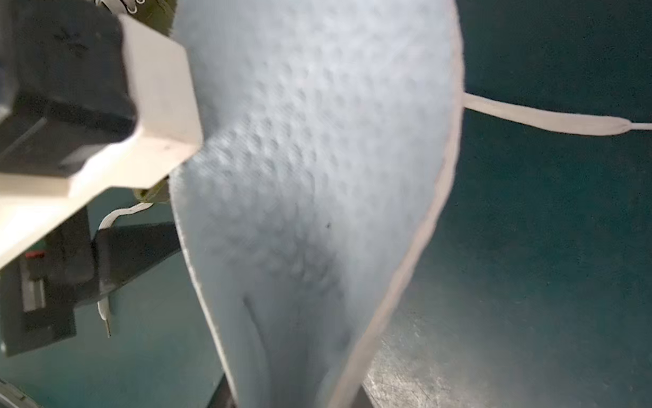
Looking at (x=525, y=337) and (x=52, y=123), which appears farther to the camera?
(x=525, y=337)

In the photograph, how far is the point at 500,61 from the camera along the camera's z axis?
232 mm

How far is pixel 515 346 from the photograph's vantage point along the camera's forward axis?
0.740 ft

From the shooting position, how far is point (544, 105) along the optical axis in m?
0.223

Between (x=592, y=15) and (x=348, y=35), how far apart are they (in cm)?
20.7

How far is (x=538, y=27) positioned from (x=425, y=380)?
0.212m

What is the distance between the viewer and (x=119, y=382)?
1.188 feet

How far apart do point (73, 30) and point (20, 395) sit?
23.69 inches

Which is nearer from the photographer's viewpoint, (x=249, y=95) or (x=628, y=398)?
(x=249, y=95)

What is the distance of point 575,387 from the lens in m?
0.215

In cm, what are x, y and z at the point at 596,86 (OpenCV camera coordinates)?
(14.5, -6.1, 21.5)

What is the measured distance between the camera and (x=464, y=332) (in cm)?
23.6

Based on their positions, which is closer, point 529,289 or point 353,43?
point 353,43

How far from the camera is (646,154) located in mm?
206

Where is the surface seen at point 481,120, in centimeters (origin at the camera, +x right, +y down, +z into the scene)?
(9.4, -4.9, 23.5)

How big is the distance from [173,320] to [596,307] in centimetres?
31.8

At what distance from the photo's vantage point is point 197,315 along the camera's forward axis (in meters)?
0.321

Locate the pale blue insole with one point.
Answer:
(313, 123)
